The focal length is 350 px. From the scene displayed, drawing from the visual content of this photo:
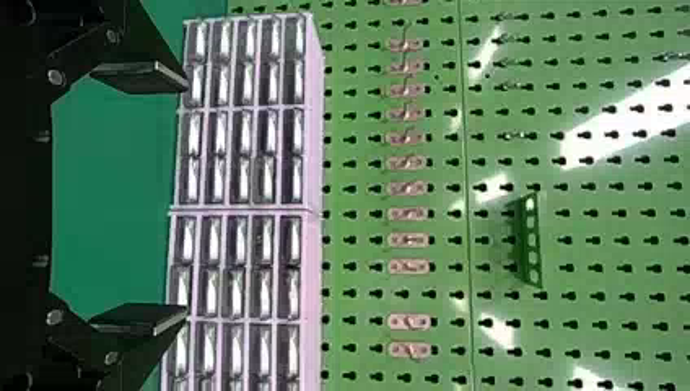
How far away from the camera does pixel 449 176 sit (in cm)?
67.4

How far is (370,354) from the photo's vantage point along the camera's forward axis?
0.642m

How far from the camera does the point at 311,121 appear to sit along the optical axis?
0.595 metres

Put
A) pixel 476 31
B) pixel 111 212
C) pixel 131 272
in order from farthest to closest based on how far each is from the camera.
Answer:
pixel 476 31 → pixel 131 272 → pixel 111 212

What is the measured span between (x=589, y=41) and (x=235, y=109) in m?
0.690

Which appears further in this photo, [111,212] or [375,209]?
[375,209]

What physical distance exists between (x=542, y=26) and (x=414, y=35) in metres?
0.255

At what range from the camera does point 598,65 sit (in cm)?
67.7

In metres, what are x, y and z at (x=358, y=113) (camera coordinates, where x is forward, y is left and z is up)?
(0.708, -0.024, 0.172)

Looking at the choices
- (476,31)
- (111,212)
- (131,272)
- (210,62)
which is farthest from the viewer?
(476,31)

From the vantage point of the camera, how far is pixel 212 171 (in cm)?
56.0

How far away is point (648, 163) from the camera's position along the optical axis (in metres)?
0.647

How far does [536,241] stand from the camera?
22.81 inches

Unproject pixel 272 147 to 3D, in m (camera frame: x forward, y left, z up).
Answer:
(0.547, 0.115, 0.080)

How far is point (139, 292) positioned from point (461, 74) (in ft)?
2.217

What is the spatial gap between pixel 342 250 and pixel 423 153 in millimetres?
244

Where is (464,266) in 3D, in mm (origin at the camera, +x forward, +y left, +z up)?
(648, -217, -125)

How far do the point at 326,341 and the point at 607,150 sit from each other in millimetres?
637

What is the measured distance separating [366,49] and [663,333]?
75.0 centimetres

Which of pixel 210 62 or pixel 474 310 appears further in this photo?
pixel 474 310

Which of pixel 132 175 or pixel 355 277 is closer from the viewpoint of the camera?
pixel 132 175

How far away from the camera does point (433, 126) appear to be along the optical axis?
69.1 cm

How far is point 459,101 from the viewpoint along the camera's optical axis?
0.692 meters
